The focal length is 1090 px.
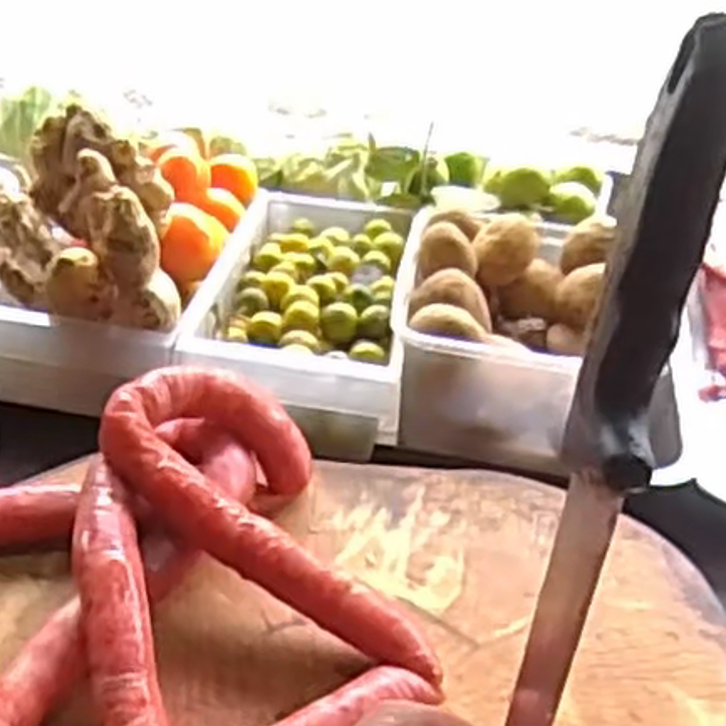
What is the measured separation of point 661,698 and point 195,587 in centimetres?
22.0

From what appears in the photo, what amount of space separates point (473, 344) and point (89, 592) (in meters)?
0.28

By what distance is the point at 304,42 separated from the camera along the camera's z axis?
9.353 ft

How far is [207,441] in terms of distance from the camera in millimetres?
562

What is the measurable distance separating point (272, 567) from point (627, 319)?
217 mm

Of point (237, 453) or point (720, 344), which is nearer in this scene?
point (237, 453)

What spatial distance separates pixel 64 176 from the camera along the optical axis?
2.281 feet

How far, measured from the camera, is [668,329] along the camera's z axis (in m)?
0.34

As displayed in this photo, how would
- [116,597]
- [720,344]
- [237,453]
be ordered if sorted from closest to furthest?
1. [116,597]
2. [237,453]
3. [720,344]

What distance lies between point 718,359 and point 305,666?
18.55 inches

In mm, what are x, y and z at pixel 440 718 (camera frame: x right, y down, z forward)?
(23, 109, 331)

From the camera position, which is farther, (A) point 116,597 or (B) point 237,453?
(B) point 237,453

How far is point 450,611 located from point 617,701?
3.35 inches

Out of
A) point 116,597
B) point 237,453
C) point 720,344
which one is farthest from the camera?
point 720,344

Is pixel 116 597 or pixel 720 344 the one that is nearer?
pixel 116 597

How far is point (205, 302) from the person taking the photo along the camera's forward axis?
2.192 ft

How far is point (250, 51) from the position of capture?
276.4cm

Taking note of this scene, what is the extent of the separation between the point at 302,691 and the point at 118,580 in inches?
3.78

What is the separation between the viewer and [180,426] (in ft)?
1.85

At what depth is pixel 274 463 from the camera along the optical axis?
0.56m

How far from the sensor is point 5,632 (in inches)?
18.90

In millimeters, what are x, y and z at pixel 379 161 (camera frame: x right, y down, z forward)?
(10, -155, 864)

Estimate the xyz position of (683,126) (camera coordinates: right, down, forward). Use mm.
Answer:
(88, -65, 321)
